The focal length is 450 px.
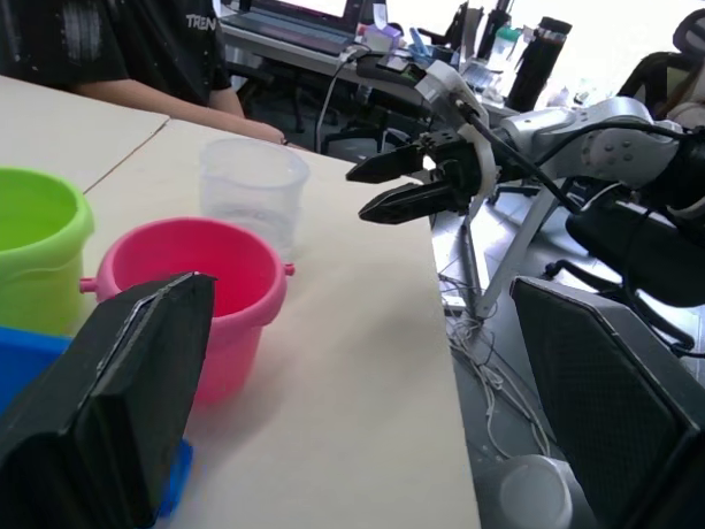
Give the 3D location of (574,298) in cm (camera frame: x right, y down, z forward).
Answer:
(3.9, 0.6, 8.1)

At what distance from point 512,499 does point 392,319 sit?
191 millimetres

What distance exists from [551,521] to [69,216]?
1.464ft

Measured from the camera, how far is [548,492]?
1.277 ft

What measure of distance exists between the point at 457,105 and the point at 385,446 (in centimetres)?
25.9

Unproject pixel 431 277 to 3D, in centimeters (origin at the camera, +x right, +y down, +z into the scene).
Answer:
(8.6, 1.4, 50.2)

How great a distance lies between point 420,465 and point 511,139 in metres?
0.263

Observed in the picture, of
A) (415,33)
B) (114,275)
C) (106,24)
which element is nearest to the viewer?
(114,275)

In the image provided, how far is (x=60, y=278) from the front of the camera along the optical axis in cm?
28.1

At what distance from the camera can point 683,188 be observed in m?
0.360

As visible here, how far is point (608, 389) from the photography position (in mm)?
69

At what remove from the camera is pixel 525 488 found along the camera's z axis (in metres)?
0.403

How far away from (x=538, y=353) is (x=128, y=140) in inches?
25.78

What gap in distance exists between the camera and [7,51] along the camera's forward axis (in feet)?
2.523

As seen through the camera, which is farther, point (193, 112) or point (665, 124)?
point (193, 112)

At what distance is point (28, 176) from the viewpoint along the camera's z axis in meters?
0.319

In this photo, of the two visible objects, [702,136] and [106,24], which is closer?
[702,136]

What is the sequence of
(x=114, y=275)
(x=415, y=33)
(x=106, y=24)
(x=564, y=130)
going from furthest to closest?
(x=415, y=33) → (x=106, y=24) → (x=564, y=130) → (x=114, y=275)

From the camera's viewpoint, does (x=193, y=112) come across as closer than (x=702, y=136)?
No

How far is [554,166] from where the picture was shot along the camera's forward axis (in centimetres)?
38.9

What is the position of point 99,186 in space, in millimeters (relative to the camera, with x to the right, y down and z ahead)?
(-284, -87, 501)

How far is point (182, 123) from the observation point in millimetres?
723

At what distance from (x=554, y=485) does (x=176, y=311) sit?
0.418m
